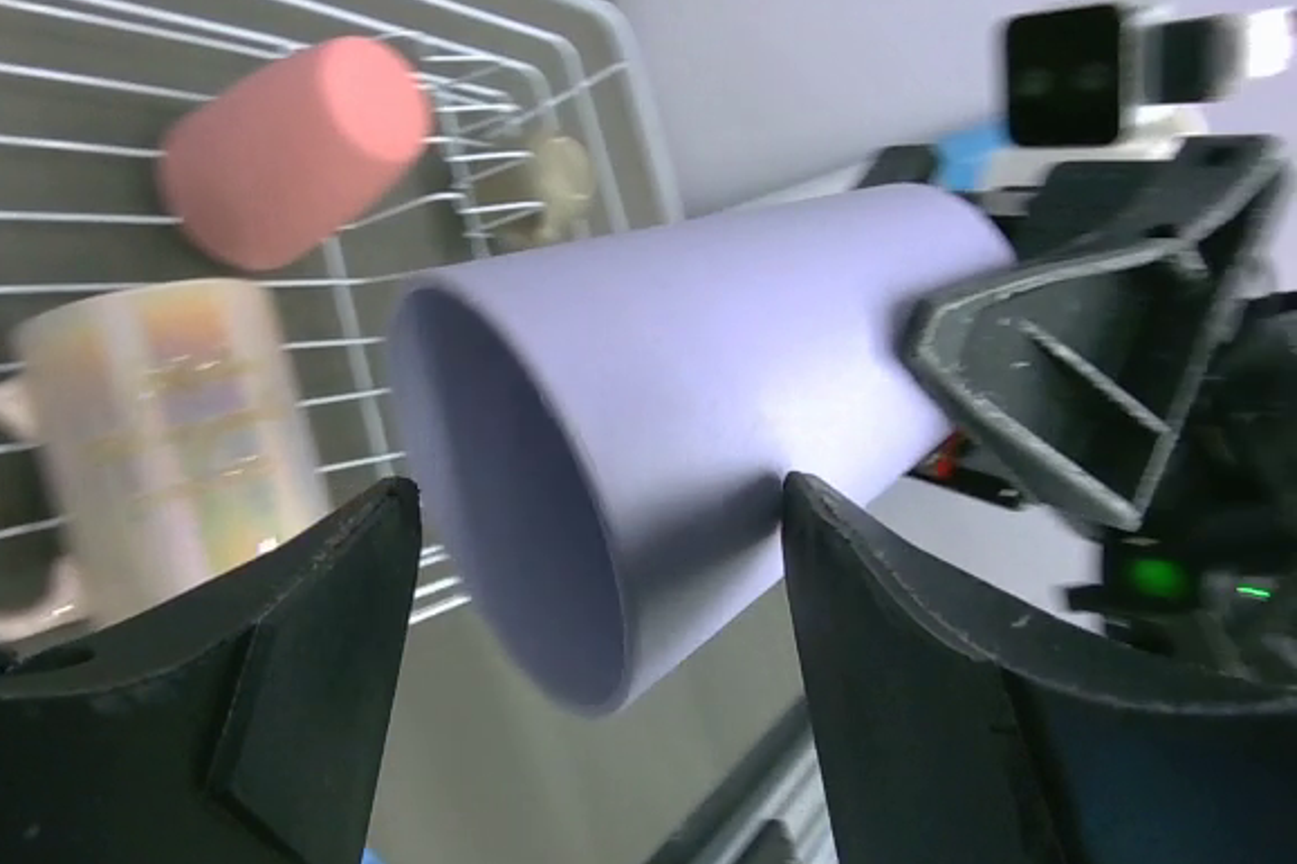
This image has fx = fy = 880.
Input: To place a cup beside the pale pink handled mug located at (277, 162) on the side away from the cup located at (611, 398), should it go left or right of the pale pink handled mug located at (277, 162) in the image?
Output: left
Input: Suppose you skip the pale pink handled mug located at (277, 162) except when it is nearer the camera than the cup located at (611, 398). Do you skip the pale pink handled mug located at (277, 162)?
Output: yes
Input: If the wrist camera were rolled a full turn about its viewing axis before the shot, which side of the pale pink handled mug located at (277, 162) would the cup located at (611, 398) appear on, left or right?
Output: right
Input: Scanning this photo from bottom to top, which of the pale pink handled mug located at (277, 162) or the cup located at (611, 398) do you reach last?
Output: the pale pink handled mug
